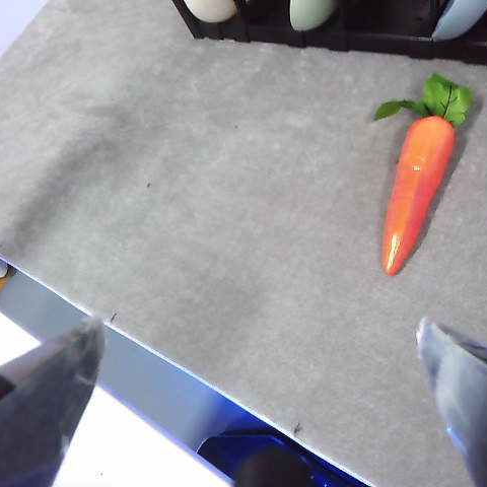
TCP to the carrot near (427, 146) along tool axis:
0.27 meters
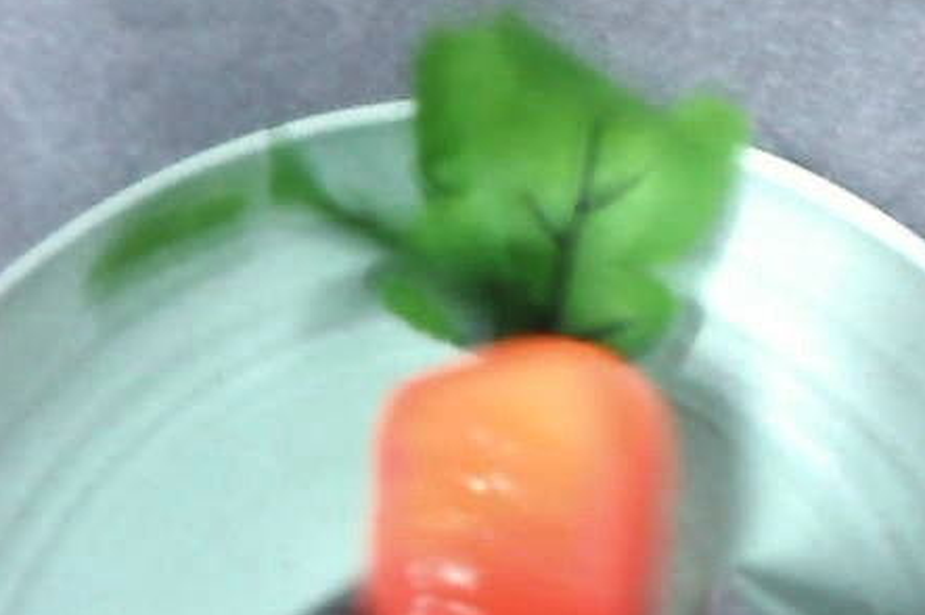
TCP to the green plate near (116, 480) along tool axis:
0.03 meters
